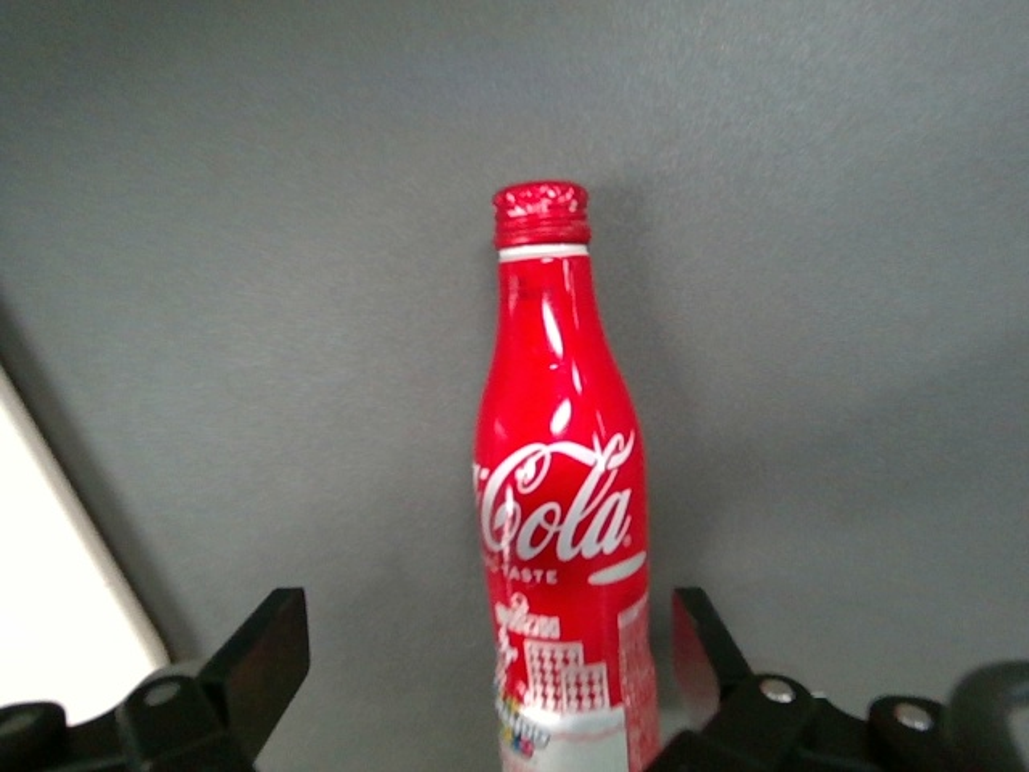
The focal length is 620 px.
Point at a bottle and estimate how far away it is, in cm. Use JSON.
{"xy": [557, 499], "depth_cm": 15.3}
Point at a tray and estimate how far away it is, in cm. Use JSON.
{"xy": [42, 563], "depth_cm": 23.9}
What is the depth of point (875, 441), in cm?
20.2
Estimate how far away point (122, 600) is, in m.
0.239
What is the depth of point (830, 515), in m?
0.207
